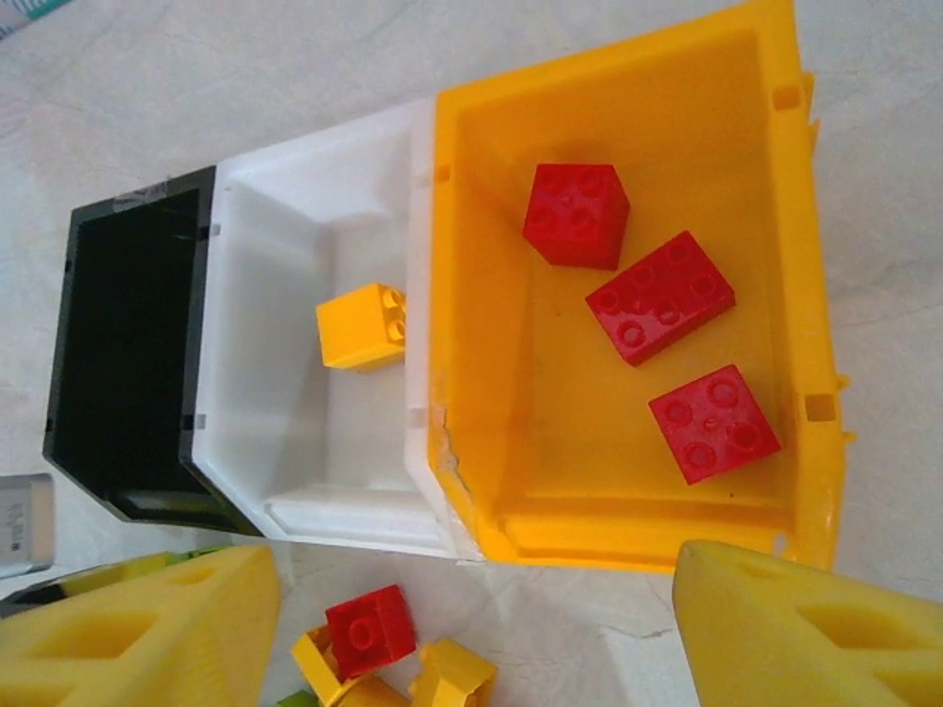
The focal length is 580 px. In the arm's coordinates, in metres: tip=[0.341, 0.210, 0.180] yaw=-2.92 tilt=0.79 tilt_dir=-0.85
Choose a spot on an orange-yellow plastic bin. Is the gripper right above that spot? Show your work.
Orange-yellow plastic bin: at (551, 460)
Going straight down, the gripper lands at: (630, 521)
Gap right in the picture: about -0.040 m
Gap up in the picture: about 0.023 m
Picture right, in the arm's axes = (cos(yaw), sin(yaw)) = (cos(-2.92), sin(-2.92)) = (-0.976, -0.220)
Picture up, in the arm's axes = (-sin(yaw), cos(yaw)) = (0.220, -0.976)
Move = gap right * picture right + gap up * picture up = -0.040 * (-0.976, -0.220) + 0.023 * (0.220, -0.976) = (0.044, -0.014) m
New position = tip + move = (0.341, 0.210) + (0.044, -0.014) = (0.385, 0.196) m
Length of the move = sqrt(0.044^2 + (-0.014)^2) = 0.046 m
Lined up (within 0.02 m)? 0.046 >= 0.02, so no
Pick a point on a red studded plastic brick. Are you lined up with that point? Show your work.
Red studded plastic brick: at (672, 290)
Going straight down, the gripper lands at: (630, 521)
Gap right in the picture: about 0.019 m
Gap up in the picture: about 0.086 m
Picture right, in the arm's axes = (cos(yaw), sin(yaw)) = (cos(-2.92), sin(-2.92)) = (-0.976, -0.220)
Picture up, in the arm's axes = (-sin(yaw), cos(yaw)) = (0.220, -0.976)
Move = gap right * picture right + gap up * picture up = 0.019 * (-0.976, -0.220) + 0.086 * (0.220, -0.976) = (0.000, -0.088) m
New position = tip + move = (0.341, 0.210) + (0.000, -0.088) = (0.341, 0.122) m
Length of the move = sqrt(0.000^2 + (-0.088)^2) = 0.088 m
Lined up (within 0.02 m)? 0.088 >= 0.02, so no
